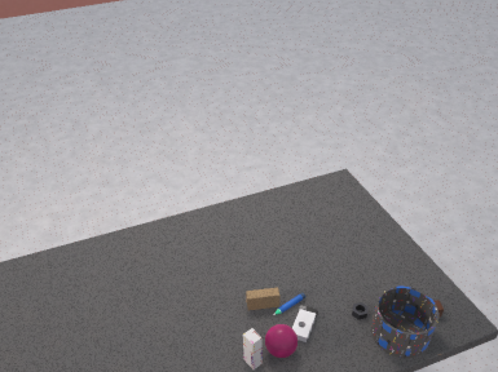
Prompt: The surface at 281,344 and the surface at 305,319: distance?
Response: 11 cm

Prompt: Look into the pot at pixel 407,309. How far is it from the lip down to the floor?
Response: 7 cm

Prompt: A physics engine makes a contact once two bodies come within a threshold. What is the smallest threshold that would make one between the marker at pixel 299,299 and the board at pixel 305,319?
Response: 2 cm

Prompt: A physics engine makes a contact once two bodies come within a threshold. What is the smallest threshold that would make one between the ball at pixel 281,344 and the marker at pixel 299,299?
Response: 6 cm

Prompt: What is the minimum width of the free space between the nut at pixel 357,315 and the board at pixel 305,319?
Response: 8 cm

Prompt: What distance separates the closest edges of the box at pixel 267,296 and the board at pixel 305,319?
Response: 5 cm

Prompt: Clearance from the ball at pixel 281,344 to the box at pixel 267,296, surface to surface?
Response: 8 cm

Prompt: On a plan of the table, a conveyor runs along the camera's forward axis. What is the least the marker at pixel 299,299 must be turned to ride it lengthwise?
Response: 53 degrees

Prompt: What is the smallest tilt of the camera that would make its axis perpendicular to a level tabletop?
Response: 52 degrees

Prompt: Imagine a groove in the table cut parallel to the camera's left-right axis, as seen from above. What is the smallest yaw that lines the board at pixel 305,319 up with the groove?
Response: 68 degrees

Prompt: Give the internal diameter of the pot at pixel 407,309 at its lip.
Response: 11 cm

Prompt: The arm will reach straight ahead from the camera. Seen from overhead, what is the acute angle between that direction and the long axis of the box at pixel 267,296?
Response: 84 degrees

